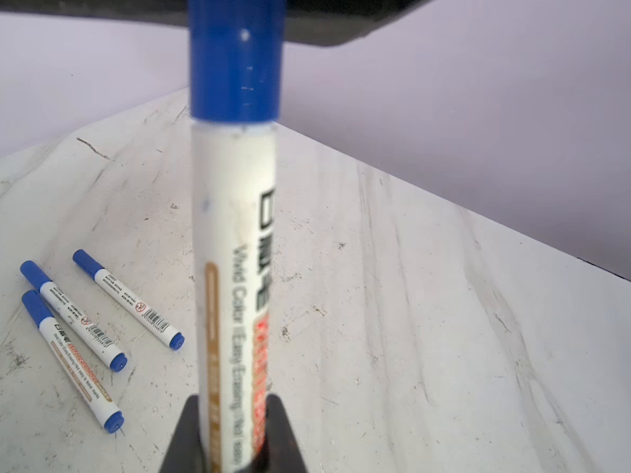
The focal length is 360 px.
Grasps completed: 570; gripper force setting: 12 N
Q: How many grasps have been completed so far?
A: So far, 570 grasps have been completed.
Q: distance camera the held pen at pixel (235, 286)
I need it in mm. Roughly is fine.
A: Around 52mm
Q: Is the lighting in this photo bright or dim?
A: The lighting is bright, with the pale surface and wall clearly lit.
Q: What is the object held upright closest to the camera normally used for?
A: It is normally used for writing or drawing, often on a whiteboard.
Q: How far back from the lens is the spot at pixel (83, 283) in mm? Roughly is fine.
A: Around 303mm
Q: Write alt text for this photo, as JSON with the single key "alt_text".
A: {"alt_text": "A white marker with a blue cap held upright by a gripper, with three similar markers lying on a pale marbled surface."}
